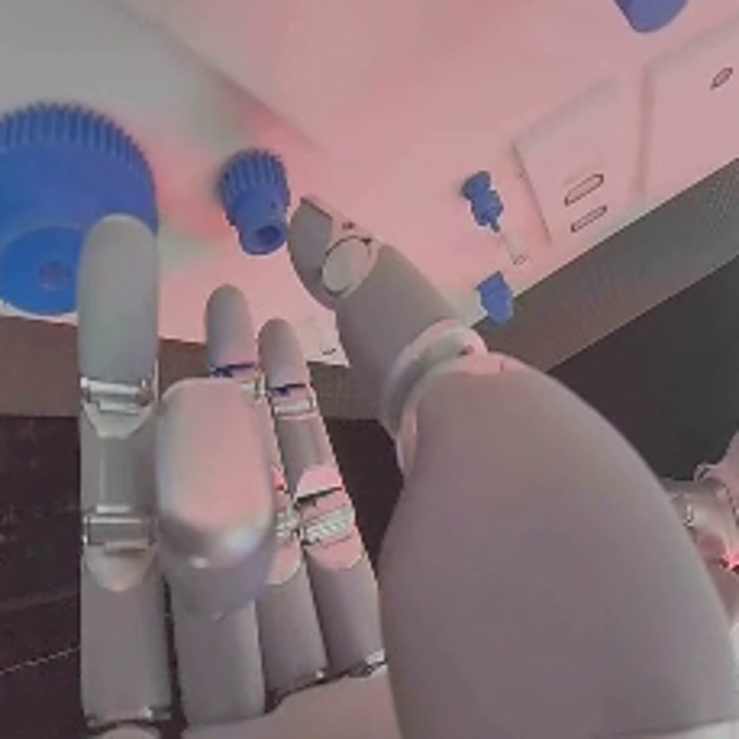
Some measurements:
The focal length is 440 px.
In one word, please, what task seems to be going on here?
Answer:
Grasping
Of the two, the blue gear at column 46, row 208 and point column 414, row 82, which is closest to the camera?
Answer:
The blue gear at column 46, row 208 is the nearer one.
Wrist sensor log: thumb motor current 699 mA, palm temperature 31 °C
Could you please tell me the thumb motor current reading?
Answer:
699 mA
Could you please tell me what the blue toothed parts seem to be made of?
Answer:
Plastic, by the look of it
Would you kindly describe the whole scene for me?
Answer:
A grey robotic hand with jointed fingers reaches over a pale, pinkish-lit table. Several blue parts lie on the table, including a large toothed gear and a smaller toothed piece near the thumb. Flat pale pieces with slots sit to the right, and the area beyond the table's edge is dark.
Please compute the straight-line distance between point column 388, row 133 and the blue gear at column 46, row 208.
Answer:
That's roughly 4.0 inches.
